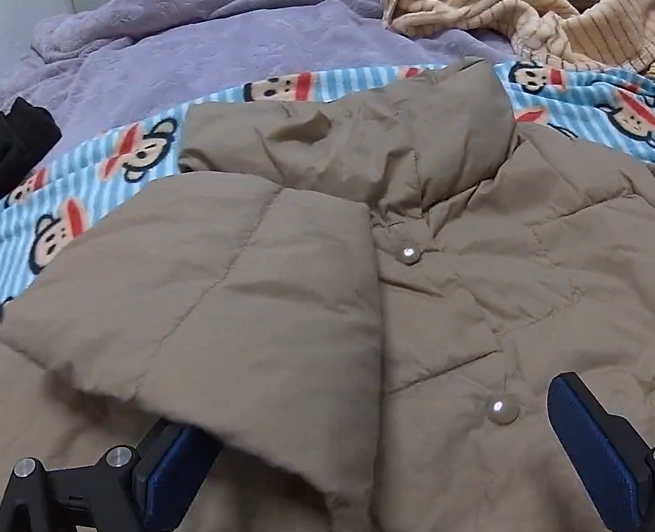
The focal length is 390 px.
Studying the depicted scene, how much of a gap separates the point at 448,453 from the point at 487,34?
548mm

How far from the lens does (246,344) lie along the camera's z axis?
0.118 metres

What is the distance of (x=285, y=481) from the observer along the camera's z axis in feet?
0.430

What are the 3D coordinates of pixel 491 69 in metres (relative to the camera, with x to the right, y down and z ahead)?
(0.120, -0.152, 0.247)

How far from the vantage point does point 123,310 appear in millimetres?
121

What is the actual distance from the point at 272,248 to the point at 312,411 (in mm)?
66

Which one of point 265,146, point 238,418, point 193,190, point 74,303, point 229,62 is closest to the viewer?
point 238,418

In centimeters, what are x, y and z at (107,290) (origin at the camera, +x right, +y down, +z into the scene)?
(-8.4, 0.9, 12.8)

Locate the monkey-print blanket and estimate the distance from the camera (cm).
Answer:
[77, 214], 28.1 cm

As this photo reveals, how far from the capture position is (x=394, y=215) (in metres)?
0.224

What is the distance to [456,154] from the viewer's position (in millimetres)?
224

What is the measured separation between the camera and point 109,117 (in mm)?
394

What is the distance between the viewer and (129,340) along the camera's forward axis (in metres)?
0.112

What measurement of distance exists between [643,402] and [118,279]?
0.239 meters

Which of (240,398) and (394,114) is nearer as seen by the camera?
(240,398)

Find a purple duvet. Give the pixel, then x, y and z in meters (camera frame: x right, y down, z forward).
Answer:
[264, 14], at (-0.122, -0.414, 0.540)

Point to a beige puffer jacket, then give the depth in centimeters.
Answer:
[514, 276], 19.9 centimeters

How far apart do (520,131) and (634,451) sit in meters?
0.254

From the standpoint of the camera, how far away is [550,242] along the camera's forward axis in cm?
20.8

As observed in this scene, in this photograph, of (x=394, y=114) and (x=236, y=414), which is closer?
(x=236, y=414)
